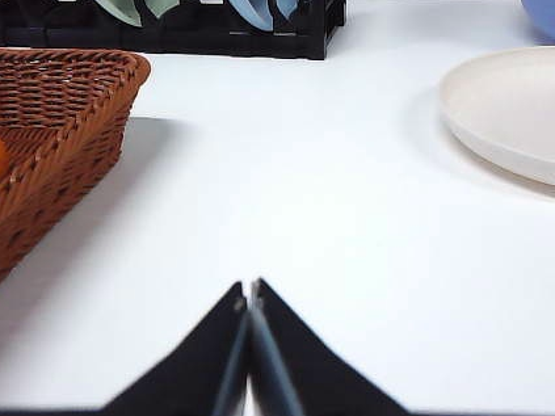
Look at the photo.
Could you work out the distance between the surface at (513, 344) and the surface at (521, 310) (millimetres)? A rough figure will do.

22

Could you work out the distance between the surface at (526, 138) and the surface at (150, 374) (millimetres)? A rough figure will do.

376

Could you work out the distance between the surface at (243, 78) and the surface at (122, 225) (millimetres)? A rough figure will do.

239

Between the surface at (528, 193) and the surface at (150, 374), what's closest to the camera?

surface at (150, 374)

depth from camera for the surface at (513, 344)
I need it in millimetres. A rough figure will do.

265

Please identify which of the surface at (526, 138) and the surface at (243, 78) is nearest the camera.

surface at (526, 138)

